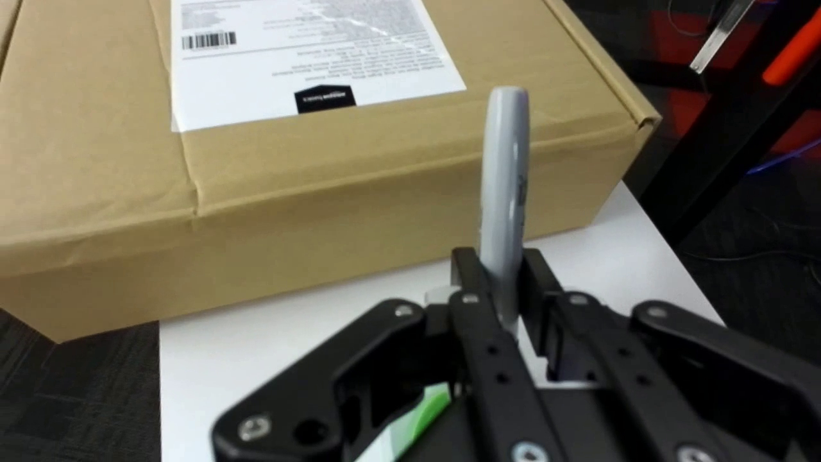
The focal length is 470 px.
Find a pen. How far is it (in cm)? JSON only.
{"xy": [505, 154], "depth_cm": 14.9}
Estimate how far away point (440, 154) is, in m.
0.208
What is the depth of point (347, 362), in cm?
9.9
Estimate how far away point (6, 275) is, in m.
0.177
